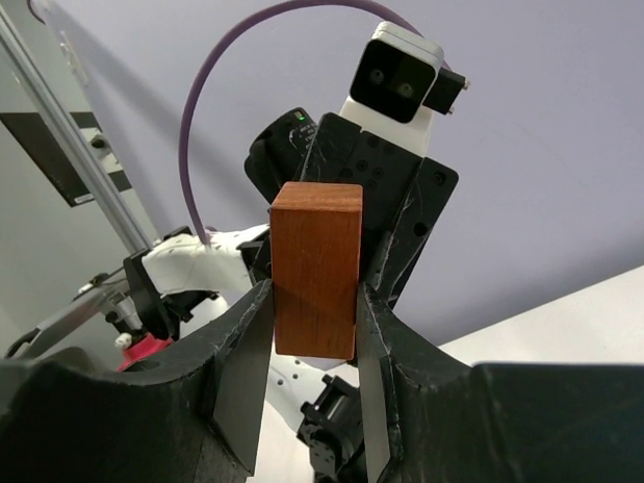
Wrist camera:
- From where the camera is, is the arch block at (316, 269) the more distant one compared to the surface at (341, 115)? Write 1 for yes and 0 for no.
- 0
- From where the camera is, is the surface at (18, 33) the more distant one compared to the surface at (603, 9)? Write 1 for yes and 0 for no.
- 1
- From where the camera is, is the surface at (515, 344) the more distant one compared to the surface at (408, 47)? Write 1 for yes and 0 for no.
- 1
